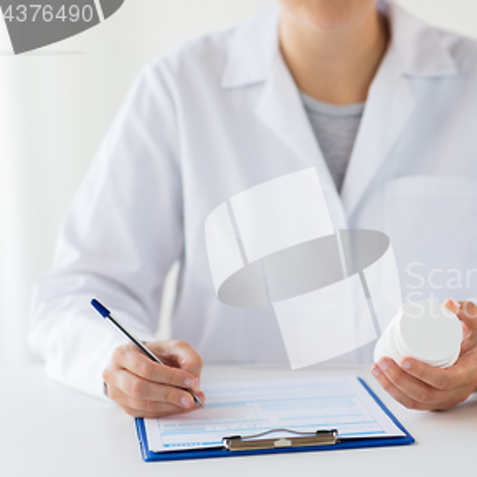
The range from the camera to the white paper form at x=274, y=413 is one hundred nine centimetres.
